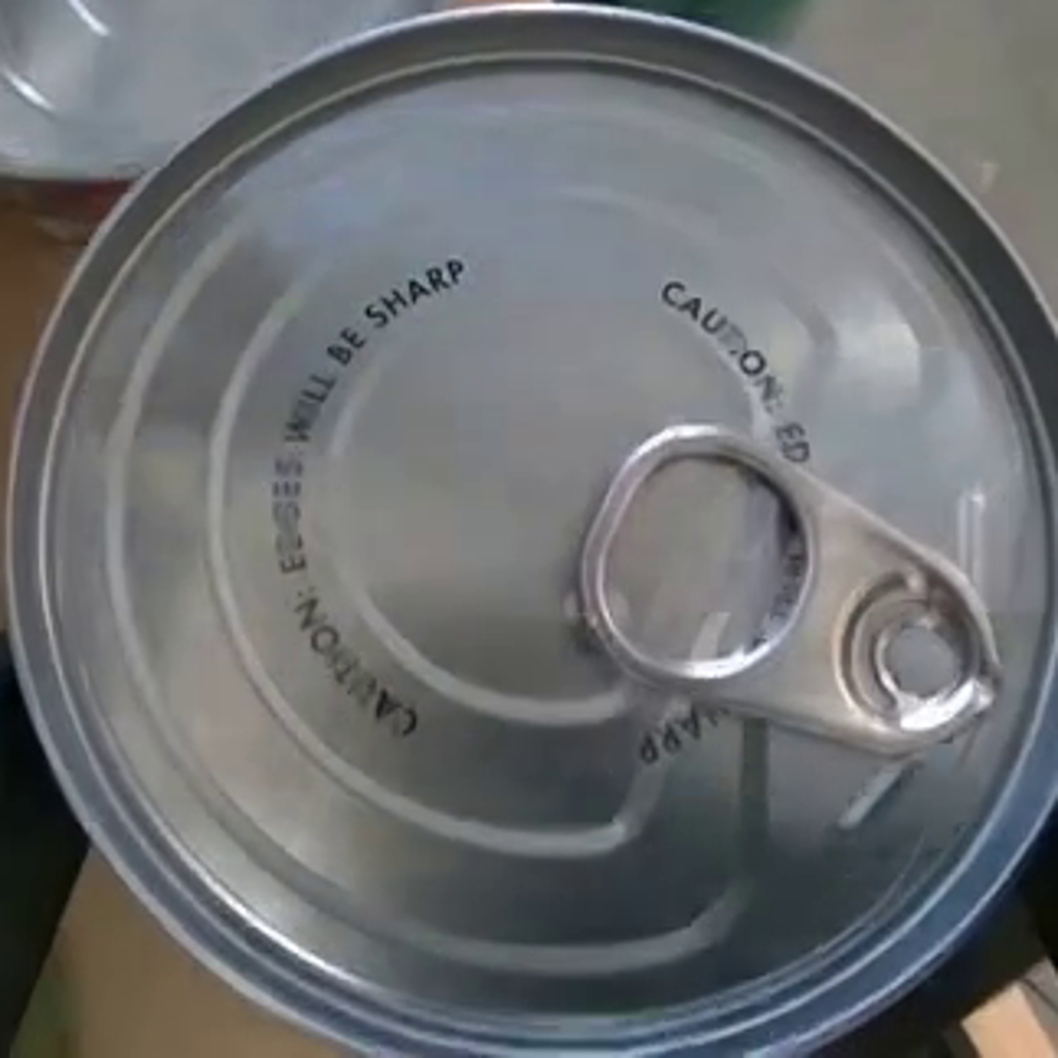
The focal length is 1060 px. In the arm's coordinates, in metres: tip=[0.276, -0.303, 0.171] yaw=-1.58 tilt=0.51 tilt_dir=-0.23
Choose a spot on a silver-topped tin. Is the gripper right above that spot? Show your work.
Silver-topped tin: pixel (555, 538)
Going straight down, the gripper lands at: (556, 651)
Offset right in the image: about -0.007 m
Offset up in the image: about 0.009 m
Image right, in the arm's axes = (cos(yaw), sin(yaw)) = (cos(-1.58), sin(-1.58)) = (-0.009, -1.000)
Image up, in the arm's axes = (-sin(yaw), cos(yaw)) = (1.000, -0.009)
Move = offset right * image right + offset up * image up = -0.007 * (-0.009, -1.000) + 0.009 * (1.000, -0.009) = (0.009, 0.007) m
Goal = tip + move = (0.276, -0.303) + (0.009, 0.007) = (0.285, -0.296) m
Length of the move = sqrt(0.009^2 + 0.007^2) = 0.011 m
Lined up (within 0.02 m)? 0.011 < 0.02, so yes
